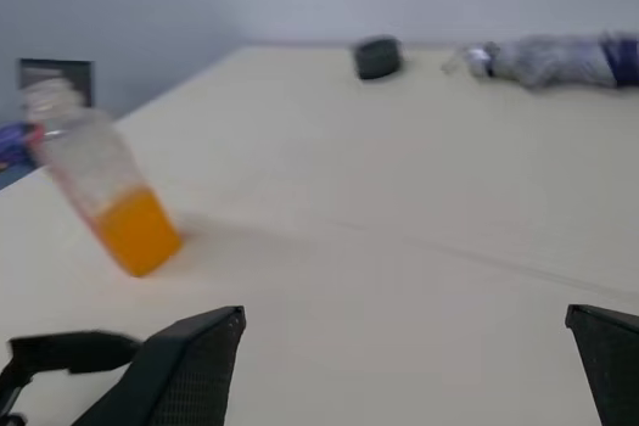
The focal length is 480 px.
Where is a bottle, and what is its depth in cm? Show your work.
Location: (76, 140)
Edges: (67, 196), (128, 150)
Apparent size = sqrt((128 - 67)^2 + (196 - 150)^2) = 76 px
True size ≈ 6.2 cm
Distance from the camera = focal length * true size / apparent size = 480 * 6.2 / 76 = 39.2 cm
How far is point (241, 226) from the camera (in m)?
0.444
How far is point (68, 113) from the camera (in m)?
0.358
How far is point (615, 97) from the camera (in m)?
0.476
